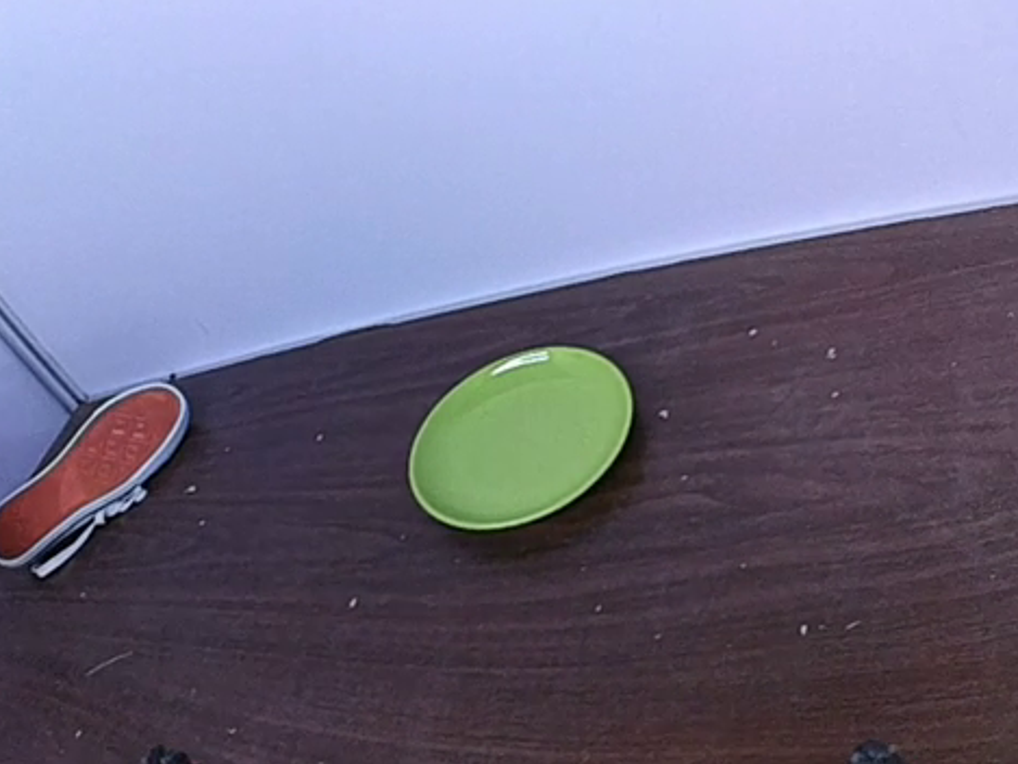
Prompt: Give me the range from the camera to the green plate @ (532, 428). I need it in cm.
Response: Approx. 47.8cm.

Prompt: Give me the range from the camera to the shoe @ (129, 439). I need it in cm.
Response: Approx. 63.9cm.

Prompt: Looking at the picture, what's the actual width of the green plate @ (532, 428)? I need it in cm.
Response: Approx. 15.2cm.

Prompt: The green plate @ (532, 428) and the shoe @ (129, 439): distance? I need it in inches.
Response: Approx. 16.2in.

